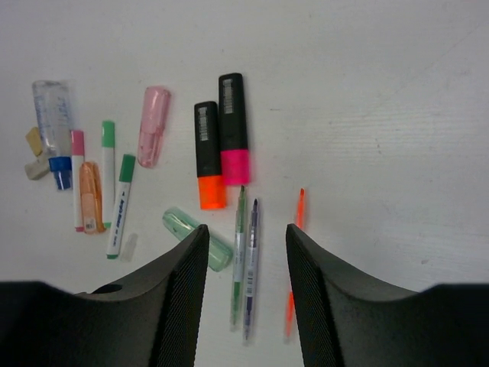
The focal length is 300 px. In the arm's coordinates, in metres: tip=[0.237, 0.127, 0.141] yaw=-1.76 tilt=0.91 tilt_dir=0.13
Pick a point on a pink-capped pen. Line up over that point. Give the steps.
Pink-capped pen: at (76, 179)
Going straight down, the gripper lands at: (303, 204)
Error right in the image ≈ -0.268 m
Error up in the image ≈ 0.022 m
Image right, in the arm's axes = (cos(yaw), sin(yaw)) = (cos(-1.76), sin(-1.76)) = (-0.188, -0.982)
Image up, in the arm's axes = (-sin(yaw), cos(yaw)) = (0.982, -0.188)
Move = error right × image right + error up × image up = -0.268 × (-0.188, -0.982) + 0.022 × (0.982, -0.188) = (0.072, 0.259) m
Target = tip + move = (0.237, 0.127) + (0.072, 0.259) = (0.309, 0.386) m
Length of the move = √(0.072² + 0.259²) = 0.269 m
Lined up before the move (within 0.02 m)? 0.269 ≥ 0.02, so no
